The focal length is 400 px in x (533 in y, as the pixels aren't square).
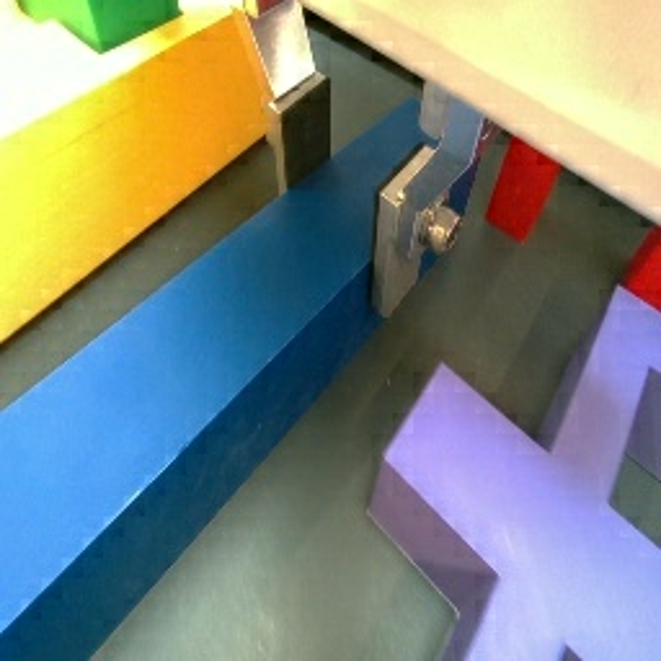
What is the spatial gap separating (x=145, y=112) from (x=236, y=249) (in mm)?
68

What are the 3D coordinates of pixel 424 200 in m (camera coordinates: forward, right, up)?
(0.108, 0.027, 0.026)

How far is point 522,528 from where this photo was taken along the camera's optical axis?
96mm

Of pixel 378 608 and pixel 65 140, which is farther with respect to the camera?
pixel 65 140

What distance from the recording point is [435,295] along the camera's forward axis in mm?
172

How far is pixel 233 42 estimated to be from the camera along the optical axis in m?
0.173

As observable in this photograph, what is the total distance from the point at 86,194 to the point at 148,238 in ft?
0.105

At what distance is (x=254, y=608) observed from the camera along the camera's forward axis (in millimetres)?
112

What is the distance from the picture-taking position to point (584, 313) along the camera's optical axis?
0.171 metres

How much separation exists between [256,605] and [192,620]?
0.018 m

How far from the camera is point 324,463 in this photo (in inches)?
5.26

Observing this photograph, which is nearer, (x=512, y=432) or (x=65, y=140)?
(x=512, y=432)

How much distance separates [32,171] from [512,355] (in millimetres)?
179

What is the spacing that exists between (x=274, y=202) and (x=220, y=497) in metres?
0.073

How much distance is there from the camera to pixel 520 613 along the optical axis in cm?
8.7

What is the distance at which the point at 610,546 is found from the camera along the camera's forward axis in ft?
0.311

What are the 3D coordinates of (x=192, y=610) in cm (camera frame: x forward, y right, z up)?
(11.1, -3.6, -5.9)

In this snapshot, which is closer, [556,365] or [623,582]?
[623,582]

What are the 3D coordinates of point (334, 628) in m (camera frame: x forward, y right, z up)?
(0.111, 0.003, -0.062)

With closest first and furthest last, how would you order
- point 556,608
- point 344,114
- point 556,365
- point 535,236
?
point 556,608
point 556,365
point 535,236
point 344,114

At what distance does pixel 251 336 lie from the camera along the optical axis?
0.107 metres

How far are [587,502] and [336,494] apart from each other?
69 mm

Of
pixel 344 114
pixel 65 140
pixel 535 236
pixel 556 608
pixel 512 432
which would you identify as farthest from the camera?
pixel 344 114
